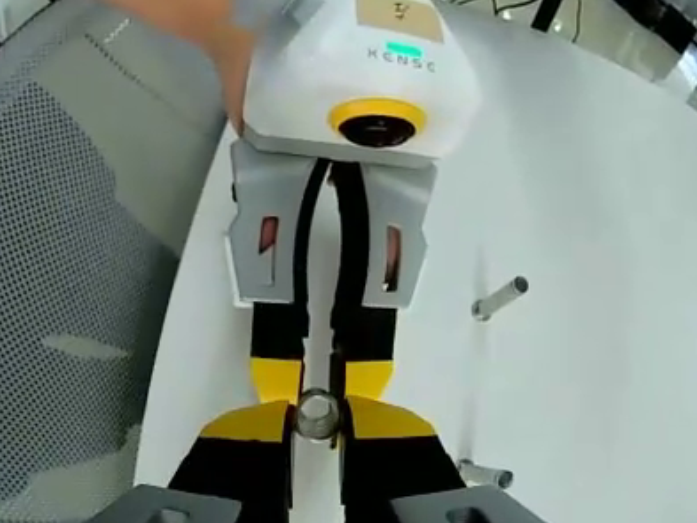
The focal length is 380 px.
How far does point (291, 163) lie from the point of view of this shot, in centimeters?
13.6 cm
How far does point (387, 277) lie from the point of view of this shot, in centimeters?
15.1 cm
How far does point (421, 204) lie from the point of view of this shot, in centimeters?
15.2 cm
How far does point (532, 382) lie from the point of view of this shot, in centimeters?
24.9 cm
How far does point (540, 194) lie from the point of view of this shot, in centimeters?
32.2 cm
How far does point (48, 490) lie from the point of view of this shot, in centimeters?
14.6 cm
